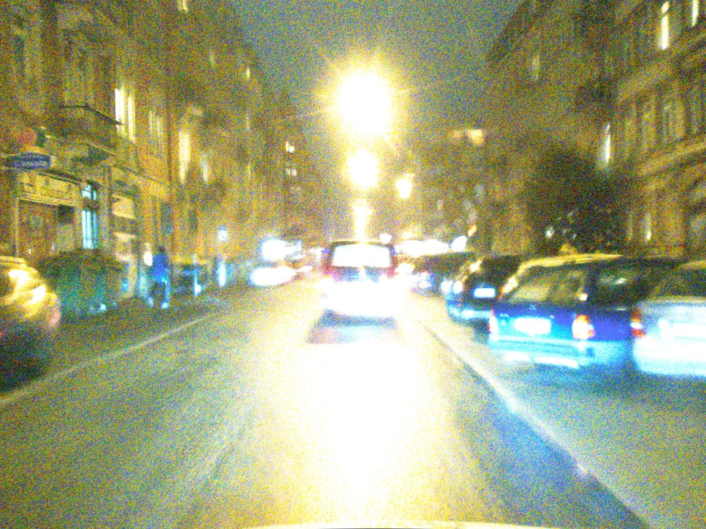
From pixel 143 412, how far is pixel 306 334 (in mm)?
7249

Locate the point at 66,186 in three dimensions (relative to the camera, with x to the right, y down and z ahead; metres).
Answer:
(-7.81, -2.04, 19.65)

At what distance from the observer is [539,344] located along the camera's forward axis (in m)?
8.52

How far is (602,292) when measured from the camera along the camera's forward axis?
8.24m

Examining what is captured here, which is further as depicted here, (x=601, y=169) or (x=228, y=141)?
(x=228, y=141)

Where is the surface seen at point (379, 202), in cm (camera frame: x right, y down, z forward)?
(242, -541, 6481)

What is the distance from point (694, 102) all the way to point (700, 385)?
67.9 ft

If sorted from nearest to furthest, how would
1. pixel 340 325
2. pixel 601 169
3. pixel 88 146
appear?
pixel 340 325 < pixel 88 146 < pixel 601 169

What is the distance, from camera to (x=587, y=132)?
36926 millimetres

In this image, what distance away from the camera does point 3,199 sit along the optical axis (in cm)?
1627

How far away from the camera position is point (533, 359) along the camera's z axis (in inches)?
340

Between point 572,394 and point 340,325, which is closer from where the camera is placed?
point 572,394

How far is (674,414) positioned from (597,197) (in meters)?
25.4

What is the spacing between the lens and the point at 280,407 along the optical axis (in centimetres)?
734

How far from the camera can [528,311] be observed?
8.71m

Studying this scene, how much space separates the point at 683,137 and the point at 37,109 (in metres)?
21.3

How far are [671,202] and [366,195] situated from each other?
39739mm

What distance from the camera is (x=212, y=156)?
38.3 meters

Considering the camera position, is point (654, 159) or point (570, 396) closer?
point (570, 396)

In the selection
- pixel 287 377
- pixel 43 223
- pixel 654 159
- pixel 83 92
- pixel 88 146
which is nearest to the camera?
pixel 287 377

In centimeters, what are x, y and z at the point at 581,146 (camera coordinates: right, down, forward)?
(1036, -512, 3202)

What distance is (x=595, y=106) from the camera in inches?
1285

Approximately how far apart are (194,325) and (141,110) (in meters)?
13.1
